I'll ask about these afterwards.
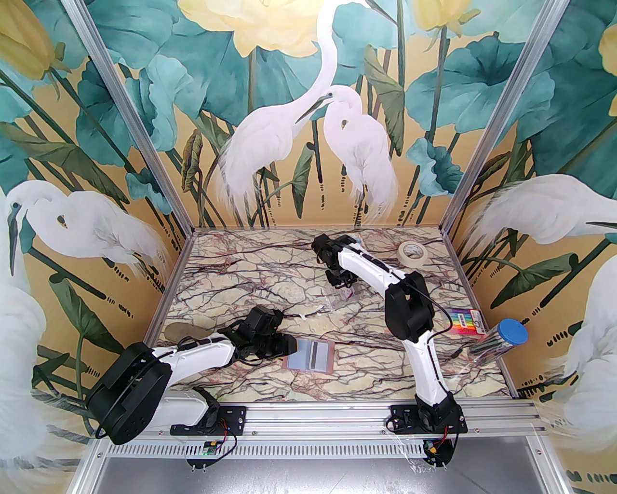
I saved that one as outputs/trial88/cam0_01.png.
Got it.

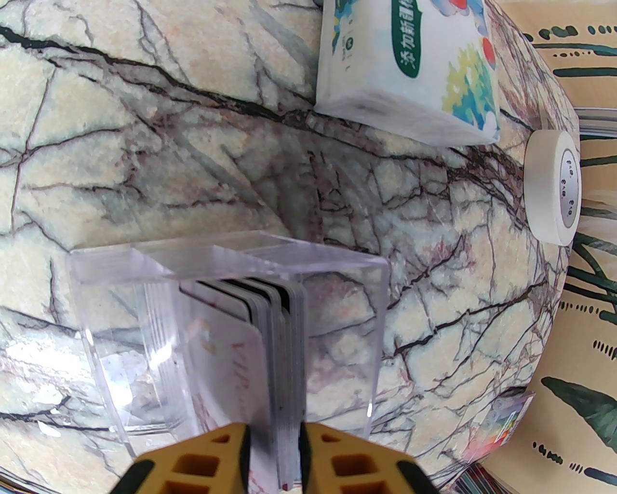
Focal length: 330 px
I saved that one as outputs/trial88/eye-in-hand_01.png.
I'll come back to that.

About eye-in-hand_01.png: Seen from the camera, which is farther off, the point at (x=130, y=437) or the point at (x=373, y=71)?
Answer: the point at (x=130, y=437)
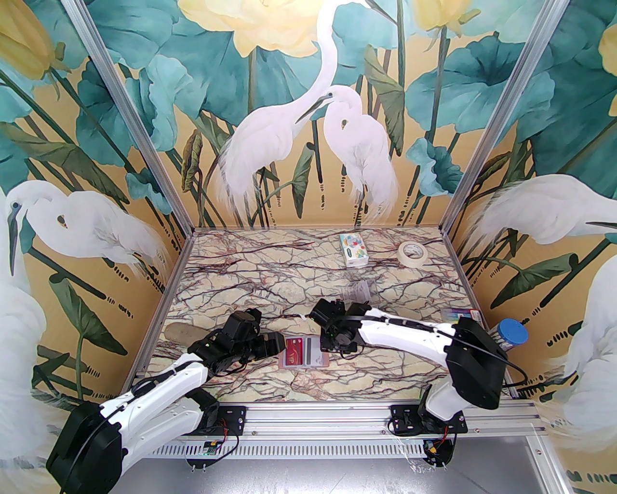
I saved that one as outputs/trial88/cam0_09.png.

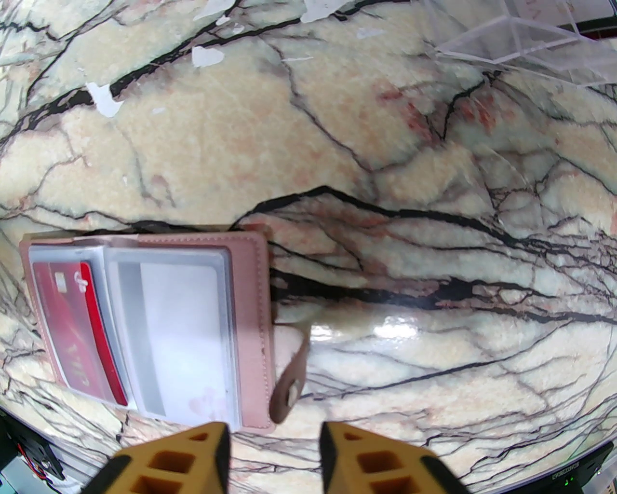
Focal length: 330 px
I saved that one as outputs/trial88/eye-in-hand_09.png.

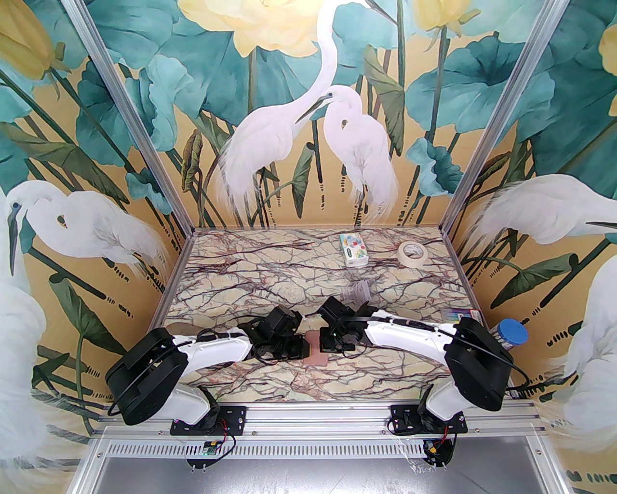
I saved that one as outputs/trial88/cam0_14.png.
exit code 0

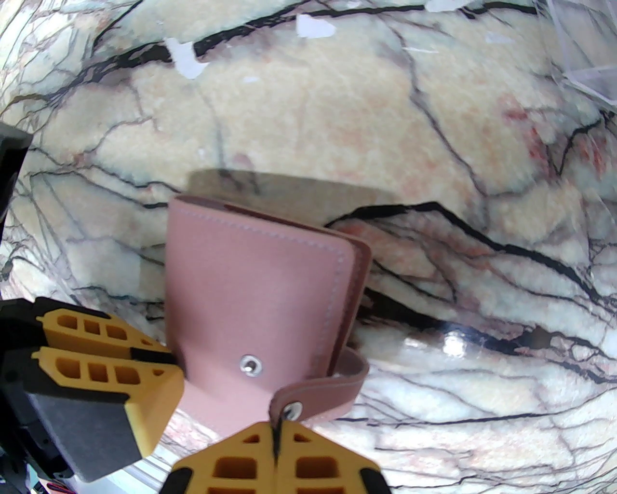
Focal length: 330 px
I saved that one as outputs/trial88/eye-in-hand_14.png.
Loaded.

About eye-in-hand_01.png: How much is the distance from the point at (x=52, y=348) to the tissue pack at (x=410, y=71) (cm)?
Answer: approx. 20.2 cm
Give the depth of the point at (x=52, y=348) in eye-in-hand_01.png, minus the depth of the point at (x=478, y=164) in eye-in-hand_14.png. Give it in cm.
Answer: 3.6 cm
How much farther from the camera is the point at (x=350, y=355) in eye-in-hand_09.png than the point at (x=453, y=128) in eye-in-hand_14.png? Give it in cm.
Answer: 4.6 cm
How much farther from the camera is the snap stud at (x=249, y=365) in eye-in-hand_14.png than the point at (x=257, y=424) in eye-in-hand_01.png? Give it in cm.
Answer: 2.4 cm
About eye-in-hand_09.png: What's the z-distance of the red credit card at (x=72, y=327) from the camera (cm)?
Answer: approx. 14.6 cm
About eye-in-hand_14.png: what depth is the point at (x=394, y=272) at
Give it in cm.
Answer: approx. 10.8 cm
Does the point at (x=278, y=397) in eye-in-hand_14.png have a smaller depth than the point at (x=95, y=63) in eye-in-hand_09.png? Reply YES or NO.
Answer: YES
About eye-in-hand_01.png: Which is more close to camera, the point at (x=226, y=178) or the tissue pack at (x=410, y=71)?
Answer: the tissue pack at (x=410, y=71)
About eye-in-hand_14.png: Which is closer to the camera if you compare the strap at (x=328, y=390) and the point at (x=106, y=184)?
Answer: the strap at (x=328, y=390)
